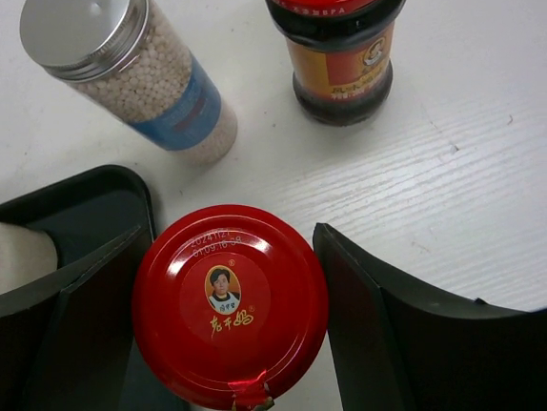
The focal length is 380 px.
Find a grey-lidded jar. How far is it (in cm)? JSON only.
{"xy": [92, 27], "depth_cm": 15.3}
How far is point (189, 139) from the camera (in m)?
0.240
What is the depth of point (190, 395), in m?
0.099
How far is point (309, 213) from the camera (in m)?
0.259
